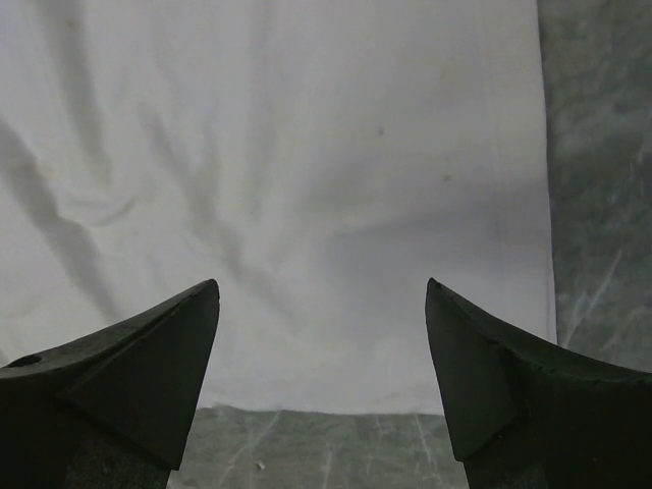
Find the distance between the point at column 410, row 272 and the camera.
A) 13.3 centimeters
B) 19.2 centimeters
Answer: B
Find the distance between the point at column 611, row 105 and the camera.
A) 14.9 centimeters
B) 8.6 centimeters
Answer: A
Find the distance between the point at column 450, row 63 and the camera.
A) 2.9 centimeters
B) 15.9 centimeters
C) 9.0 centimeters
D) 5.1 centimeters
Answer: B
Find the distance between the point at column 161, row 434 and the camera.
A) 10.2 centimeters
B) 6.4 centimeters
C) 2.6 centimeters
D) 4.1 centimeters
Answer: A
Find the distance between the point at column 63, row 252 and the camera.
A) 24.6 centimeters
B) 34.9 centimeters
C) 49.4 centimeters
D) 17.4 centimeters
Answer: A
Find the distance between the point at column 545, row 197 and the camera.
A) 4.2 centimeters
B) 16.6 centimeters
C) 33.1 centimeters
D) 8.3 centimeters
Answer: B
